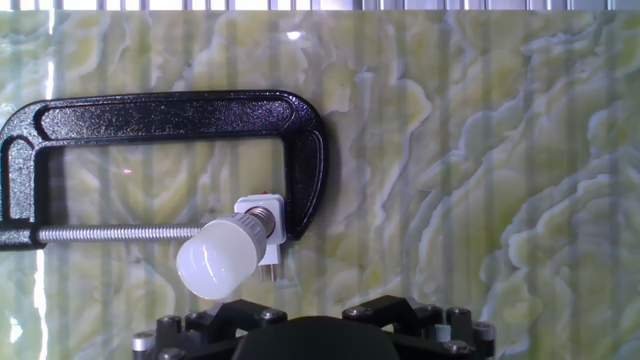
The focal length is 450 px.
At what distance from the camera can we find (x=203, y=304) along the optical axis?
42.0 centimetres

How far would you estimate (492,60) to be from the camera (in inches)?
16.82

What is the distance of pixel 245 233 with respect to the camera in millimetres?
322

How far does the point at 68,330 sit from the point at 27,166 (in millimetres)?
154

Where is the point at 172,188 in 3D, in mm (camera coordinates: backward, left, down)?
(-421, 140, 12)

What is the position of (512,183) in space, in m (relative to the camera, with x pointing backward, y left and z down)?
(-0.427, -0.178, 0.007)

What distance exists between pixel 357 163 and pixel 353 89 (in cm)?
7.0

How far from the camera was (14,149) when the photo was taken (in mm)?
403

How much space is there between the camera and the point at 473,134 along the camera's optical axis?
0.43m

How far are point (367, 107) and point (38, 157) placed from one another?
0.985ft

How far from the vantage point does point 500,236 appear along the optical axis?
427mm

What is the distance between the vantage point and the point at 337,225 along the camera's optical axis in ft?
1.39

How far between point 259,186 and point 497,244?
0.23m

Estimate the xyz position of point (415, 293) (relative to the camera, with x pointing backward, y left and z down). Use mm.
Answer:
(-425, -87, 110)

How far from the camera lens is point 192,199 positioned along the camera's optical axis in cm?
42.1

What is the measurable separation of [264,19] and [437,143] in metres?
0.20

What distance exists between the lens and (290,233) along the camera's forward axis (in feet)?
1.31

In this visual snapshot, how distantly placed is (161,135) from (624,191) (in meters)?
0.43
